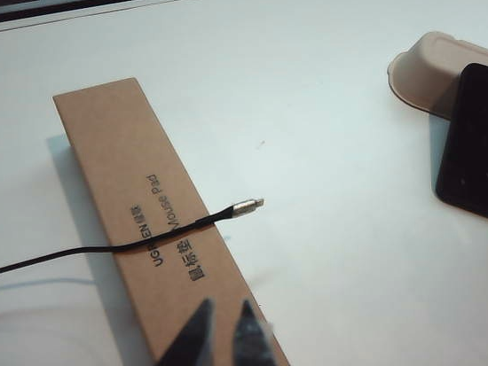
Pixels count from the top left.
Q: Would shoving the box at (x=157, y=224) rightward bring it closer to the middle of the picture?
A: Yes
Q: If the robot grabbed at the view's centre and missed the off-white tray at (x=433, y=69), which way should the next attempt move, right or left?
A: Right
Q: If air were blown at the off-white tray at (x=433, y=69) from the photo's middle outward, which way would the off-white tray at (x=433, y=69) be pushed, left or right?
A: Right
